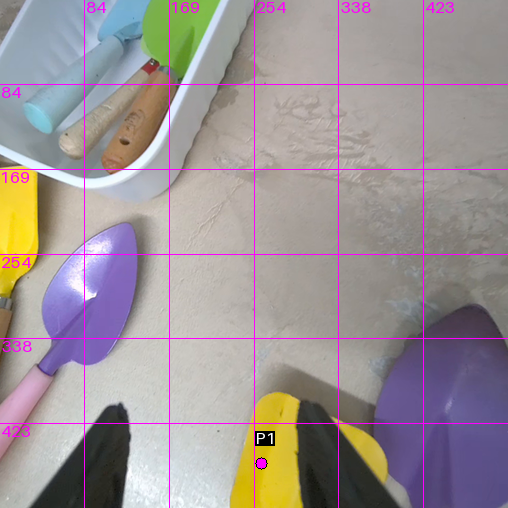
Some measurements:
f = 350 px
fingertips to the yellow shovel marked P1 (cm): 14.4
